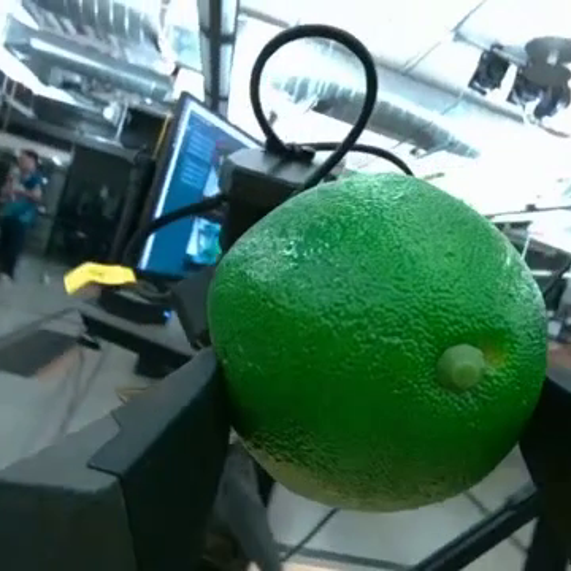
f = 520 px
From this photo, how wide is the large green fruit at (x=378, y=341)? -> 5.7 cm.
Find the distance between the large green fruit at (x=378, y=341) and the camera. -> 7.9 cm.
